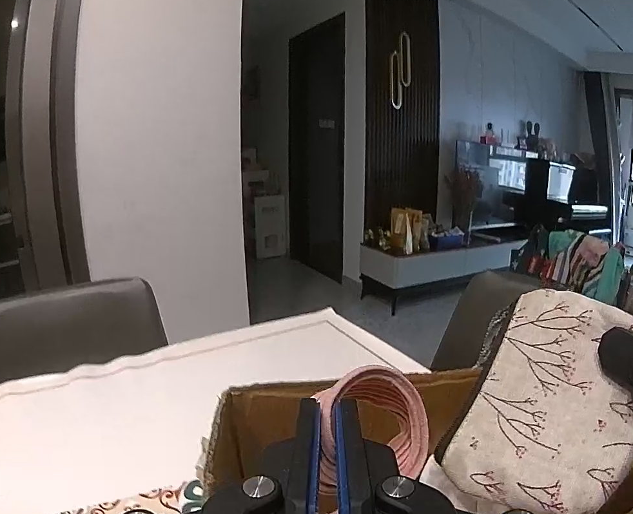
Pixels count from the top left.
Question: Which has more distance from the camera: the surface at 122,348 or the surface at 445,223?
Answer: The surface at 445,223 is more distant.

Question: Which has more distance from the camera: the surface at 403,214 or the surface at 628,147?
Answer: The surface at 628,147 is more distant.

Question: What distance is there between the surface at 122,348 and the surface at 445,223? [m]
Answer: Roughly 2.75 m in a straight line.

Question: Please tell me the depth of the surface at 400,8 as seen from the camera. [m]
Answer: Roughly 2.40 m from the viewpoint.

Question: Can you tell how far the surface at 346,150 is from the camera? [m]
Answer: Maybe 2.79 m.

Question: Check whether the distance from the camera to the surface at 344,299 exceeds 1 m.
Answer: yes

